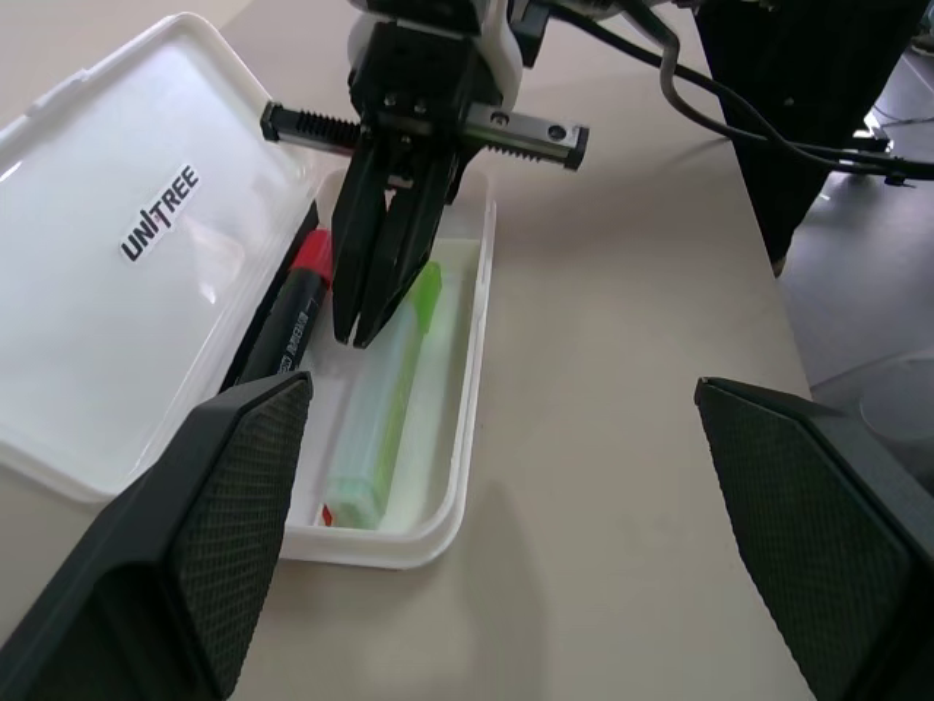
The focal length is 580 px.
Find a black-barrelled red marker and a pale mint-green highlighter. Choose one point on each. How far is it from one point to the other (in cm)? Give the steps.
Black-barrelled red marker: pixel (294, 300), depth ≈ 23.6 cm
Pale mint-green highlighter: pixel (383, 424), depth ≈ 19.9 cm
Offset across the image ≈ 6.2 cm
Depth offset = 23.6 − 19.9 = 3.7 cm
Distance = √(offset across the image² + depth offset²) = √(6.2² + 3.7²) = 7.2 cm
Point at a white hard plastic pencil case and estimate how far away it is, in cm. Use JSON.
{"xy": [118, 279], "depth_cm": 20.0}
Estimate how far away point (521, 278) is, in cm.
25.3
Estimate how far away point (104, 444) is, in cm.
17.8
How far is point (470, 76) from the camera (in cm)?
19.5
